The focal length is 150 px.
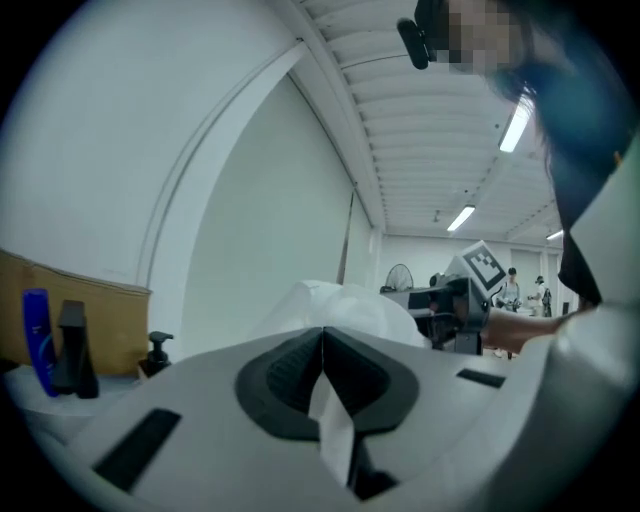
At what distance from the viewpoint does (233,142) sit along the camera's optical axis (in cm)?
37.4

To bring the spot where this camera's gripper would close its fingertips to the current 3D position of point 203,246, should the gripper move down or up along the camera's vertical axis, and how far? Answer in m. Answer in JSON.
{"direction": "up", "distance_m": 0.081}

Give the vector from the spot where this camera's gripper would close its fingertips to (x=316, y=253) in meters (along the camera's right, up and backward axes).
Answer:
(-0.059, 0.056, -1.246)

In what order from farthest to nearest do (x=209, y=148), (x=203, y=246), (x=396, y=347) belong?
(x=203, y=246)
(x=209, y=148)
(x=396, y=347)

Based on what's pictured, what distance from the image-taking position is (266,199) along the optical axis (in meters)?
0.779

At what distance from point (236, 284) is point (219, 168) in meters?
0.491

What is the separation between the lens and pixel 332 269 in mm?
1720

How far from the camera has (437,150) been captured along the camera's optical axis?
1478 millimetres

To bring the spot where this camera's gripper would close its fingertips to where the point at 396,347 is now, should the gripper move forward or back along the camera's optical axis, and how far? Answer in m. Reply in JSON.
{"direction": "back", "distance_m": 0.038}

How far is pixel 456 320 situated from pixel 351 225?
219.0 cm

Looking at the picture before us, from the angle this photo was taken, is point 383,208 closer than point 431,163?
No

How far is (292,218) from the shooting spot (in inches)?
39.66

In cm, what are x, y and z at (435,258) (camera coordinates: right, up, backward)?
(304.8, -12.6, -349.3)

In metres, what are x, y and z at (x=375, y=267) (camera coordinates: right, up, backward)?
(1.271, -0.327, -3.461)

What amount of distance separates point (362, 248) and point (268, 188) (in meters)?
2.461

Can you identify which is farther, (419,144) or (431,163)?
(431,163)

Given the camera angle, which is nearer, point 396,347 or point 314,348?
point 396,347

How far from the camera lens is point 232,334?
1.972 feet

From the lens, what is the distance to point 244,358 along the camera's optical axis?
0.061 m

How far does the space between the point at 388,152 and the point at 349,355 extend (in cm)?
245.6

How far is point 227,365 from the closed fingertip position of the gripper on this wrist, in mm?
77

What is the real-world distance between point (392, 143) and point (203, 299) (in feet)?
7.989

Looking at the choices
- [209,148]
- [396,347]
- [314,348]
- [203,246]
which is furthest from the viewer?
[203,246]

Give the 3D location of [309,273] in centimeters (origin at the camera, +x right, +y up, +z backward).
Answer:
(-10.8, -16.8, -126.9)

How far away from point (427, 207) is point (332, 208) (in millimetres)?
2572

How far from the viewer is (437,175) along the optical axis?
1906mm

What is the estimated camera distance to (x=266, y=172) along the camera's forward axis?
75.1cm
